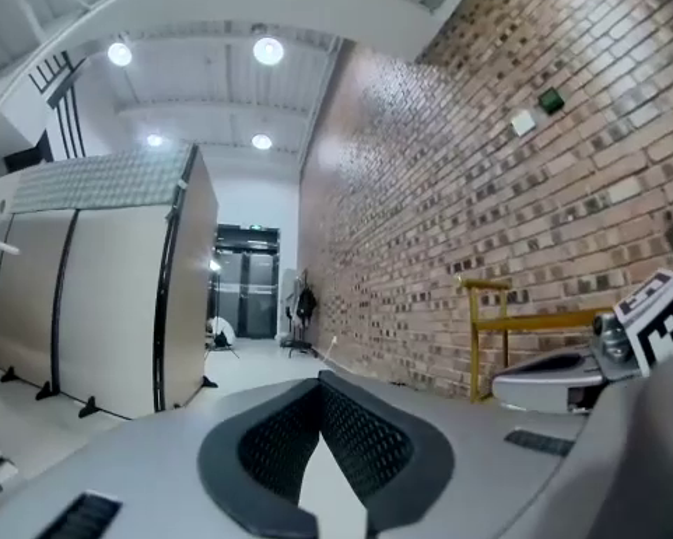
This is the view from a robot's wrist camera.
depth of pixel (172, 366) (meters) = 0.97
pixel (149, 200) depth value (meters) = 0.97
pixel (245, 193) distance from lens (meters) = 5.66
d(pixel (214, 150), pixel (295, 318)) (meters) = 5.96
depth reading for pixel (214, 150) (meters) = 5.52
foreground pick, pixel (279, 126) vs pixel (295, 318) = pixel (295, 318)
depth of pixel (199, 224) (meters) = 1.39
